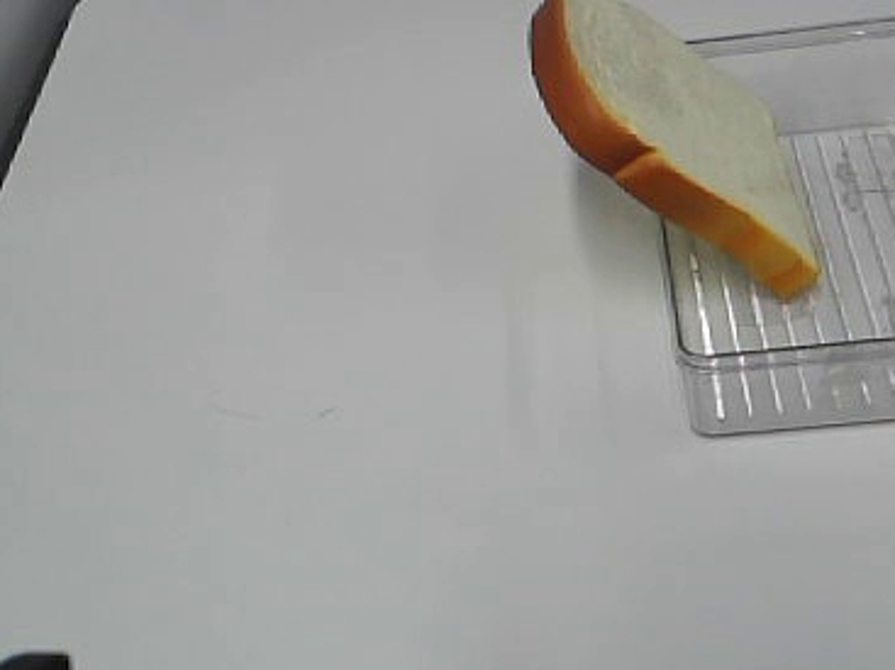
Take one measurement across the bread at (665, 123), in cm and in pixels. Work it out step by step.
Real size: about 14.1 cm
Edges: (531, 27), (814, 231)
Size in the image = sqrt((814 - 531)^2 + (231 - 27)^2) = 349 px
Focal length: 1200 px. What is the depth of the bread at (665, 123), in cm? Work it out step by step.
Distance from the camera = focal length * real size / size in the image = 1200 * 14.1 / 349 = 48.5 cm
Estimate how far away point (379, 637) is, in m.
0.404
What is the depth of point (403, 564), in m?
0.422
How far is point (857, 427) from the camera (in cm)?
44.6
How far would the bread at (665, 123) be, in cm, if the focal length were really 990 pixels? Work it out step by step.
Distance from the camera = focal length * real size / size in the image = 990 * 14.1 / 349 = 40.0 cm
